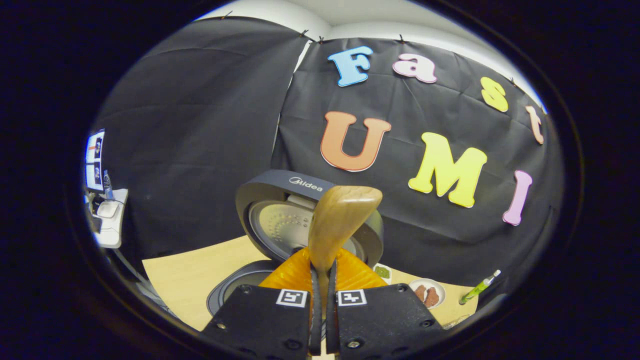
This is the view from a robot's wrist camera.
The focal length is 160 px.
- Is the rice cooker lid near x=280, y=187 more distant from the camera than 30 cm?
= no
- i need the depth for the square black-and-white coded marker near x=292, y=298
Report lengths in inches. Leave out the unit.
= 2.3
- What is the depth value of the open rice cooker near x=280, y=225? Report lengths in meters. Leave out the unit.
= 0.223
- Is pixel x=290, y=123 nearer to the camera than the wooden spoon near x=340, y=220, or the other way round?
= wooden spoon near x=340, y=220
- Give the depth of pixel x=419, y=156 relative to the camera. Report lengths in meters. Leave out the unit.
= 0.611
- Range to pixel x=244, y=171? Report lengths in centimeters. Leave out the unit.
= 79.5
